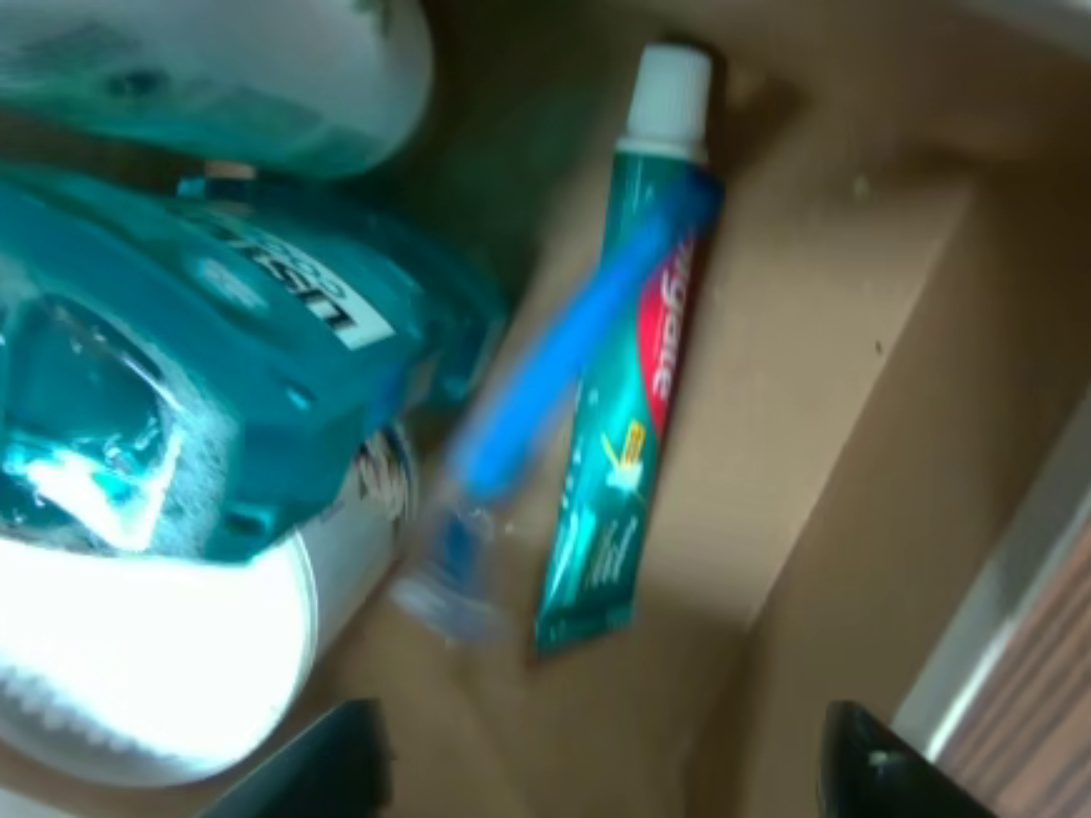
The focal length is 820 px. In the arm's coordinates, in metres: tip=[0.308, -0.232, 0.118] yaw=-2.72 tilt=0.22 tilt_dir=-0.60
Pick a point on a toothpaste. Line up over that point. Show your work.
Toothpaste: pixel (631, 376)
Where the gripper would land: (653, 475)
Error right in the image ≈ -0.006 m
Error up in the image ≈ 0.025 m
Image right, in the arm's axes = (cos(yaw), sin(yaw)) = (cos(-2.72), sin(-2.72)) = (-0.912, -0.409)
Image up, in the arm's axes = (-sin(yaw), cos(yaw)) = (0.409, -0.912)
Move = error right × image right + error up × image up = -0.006 × (-0.912, -0.409) + 0.025 × (0.409, -0.912) = (0.016, -0.020) m
Goal = tip + move = (0.308, -0.232) + (0.016, -0.020) = (0.324, -0.252) m
Distance to move = √(0.016² + (-0.020)²) = 0.026 m
Lined up already (within 0.02 m)? 0.026 ≥ 0.02, so no
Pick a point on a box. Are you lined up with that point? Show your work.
Box: pixel (964, 436)
Where the gripper would land: (653, 475)
Error right in the image ≈ 0.058 m
Error up in the image ≈ 0.022 m
Image right, in the arm's axes = (cos(yaw), sin(yaw)) = (cos(-2.72), sin(-2.72)) = (-0.912, -0.409)
Image up, in the arm's axes = (-sin(yaw), cos(yaw)) = (0.409, -0.912)
Move = error right × image right + error up × image up = 0.058 × (-0.912, -0.409) + 0.022 × (0.409, -0.912) = (-0.044, -0.044) m
Goal = tip + move = (0.308, -0.232) + (-0.044, -0.044) = (0.264, -0.276) m
Distance to move = √((-0.044)² + (-0.044)²) = 0.062 m
Lined up (within 0.02 m)? 0.062 ≥ 0.02, so no
